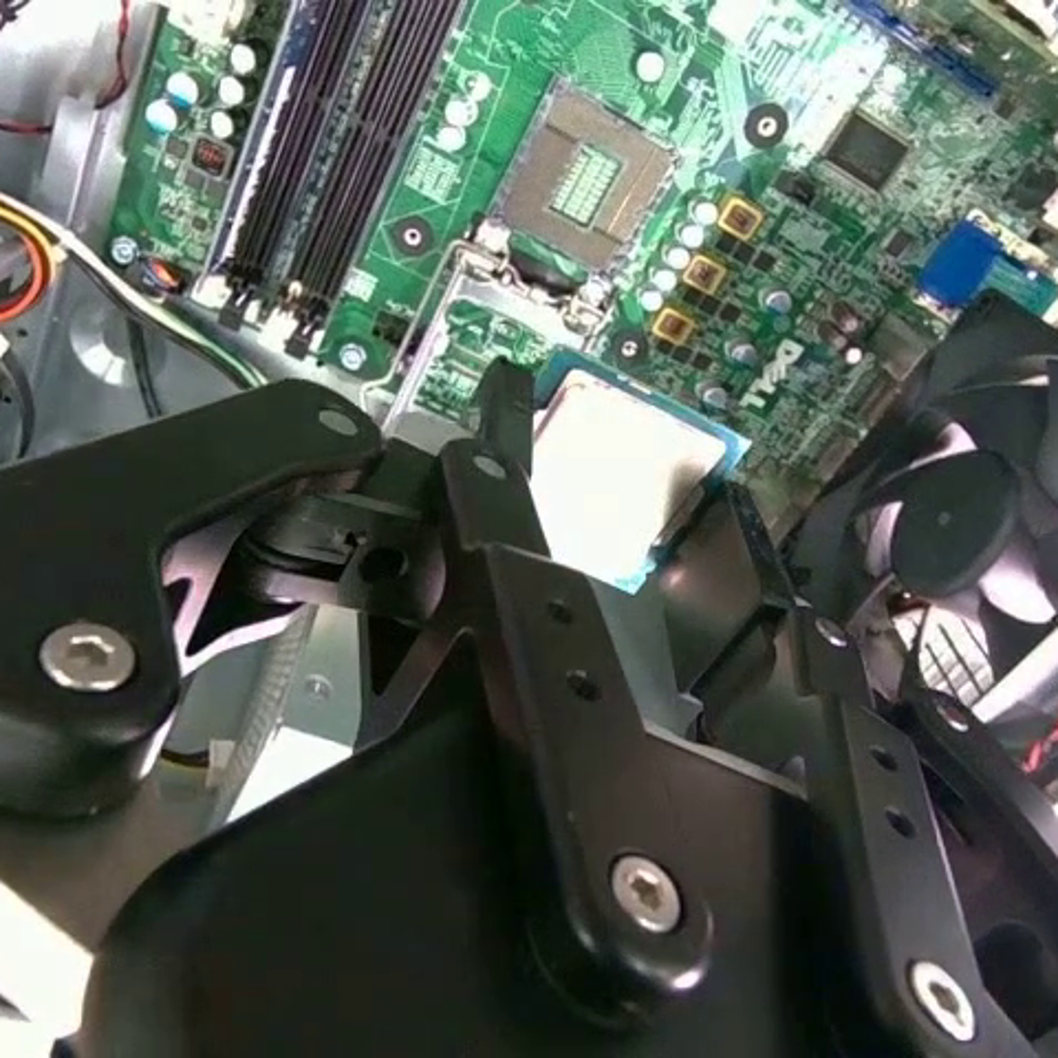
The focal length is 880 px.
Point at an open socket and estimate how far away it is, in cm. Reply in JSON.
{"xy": [594, 177], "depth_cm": 24.9}
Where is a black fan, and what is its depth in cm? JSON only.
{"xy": [1034, 530], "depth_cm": 18.5}
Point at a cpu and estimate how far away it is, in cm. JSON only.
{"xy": [620, 468], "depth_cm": 14.9}
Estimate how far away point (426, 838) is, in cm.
6.7
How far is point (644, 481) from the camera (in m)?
0.15
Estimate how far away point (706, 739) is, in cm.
12.4
